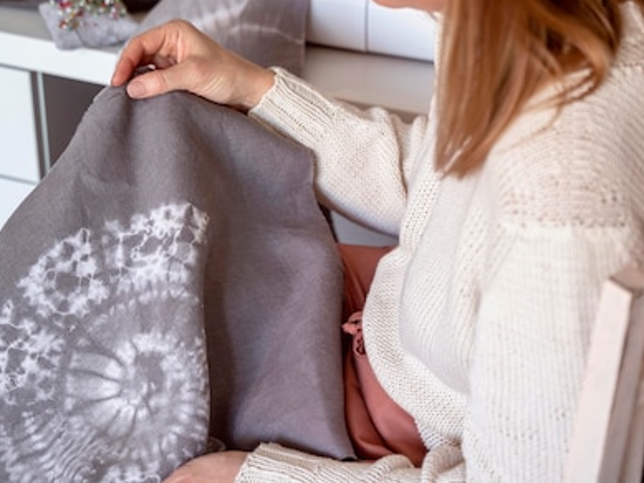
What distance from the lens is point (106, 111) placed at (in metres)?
1.12

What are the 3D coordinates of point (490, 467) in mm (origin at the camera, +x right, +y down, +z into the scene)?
(114, 152, 845)

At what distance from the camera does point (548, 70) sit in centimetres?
81

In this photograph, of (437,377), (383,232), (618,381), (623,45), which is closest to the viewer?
(618,381)

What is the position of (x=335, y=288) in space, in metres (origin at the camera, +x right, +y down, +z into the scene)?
(0.01, 0.04, 1.17)

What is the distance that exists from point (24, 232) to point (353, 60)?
1.69 ft

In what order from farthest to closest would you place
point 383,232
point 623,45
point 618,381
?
point 383,232 > point 623,45 > point 618,381

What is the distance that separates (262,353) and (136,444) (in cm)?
15

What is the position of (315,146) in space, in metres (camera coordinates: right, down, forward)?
(-0.01, -0.09, 1.23)

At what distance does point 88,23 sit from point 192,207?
0.37 m

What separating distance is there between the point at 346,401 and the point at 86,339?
0.23 meters

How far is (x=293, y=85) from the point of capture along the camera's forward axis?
1229 mm

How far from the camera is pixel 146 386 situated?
3.42 ft

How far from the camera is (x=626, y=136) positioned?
79 cm

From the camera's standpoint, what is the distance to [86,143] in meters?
1.11

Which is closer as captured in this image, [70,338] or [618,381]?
[618,381]

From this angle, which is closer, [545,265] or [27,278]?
[545,265]

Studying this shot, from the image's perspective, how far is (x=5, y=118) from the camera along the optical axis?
4.77 ft

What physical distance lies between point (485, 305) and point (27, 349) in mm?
436

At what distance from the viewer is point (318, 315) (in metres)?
1.14

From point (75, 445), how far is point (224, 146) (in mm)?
308

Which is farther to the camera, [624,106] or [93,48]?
[93,48]

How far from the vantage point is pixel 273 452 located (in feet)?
3.35
